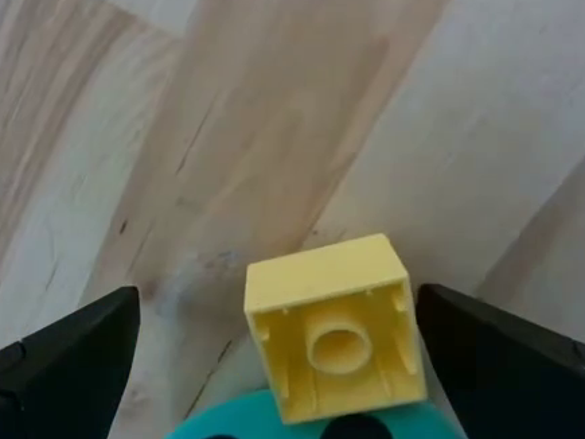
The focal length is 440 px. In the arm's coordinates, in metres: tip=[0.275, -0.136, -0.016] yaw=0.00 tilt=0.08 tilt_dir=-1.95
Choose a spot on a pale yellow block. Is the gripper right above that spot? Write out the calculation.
Pale yellow block: pixel (336, 325)
Spot straight below the gripper: (283, 301)
Error right in the image ≈ 0.008 m
Error up in the image ≈ 0.012 m (measured parallel to the ground, though from here the point appears below the landing spot)
Image right, in the arm's axes = (cos(yaw), sin(yaw)) = (cos(0.00), sin(0.00)) = (1.000, 0.000)
Image up, in the arm's axes = (-sin(yaw), cos(yaw)) = (0.000, 1.000)
Move = error right × image right + error up × image up = 0.008 × (1.000, 0.000) + 0.012 × (0.000, 1.000) = (0.008, 0.012) m
Target = tip + move = (0.275, -0.136) + (0.008, 0.012) = (0.283, -0.124) m
Length of the move = √(0.008² + 0.012²) = 0.014 m
Lined up (within 0.02 m)? 0.014 < 0.02, so yes
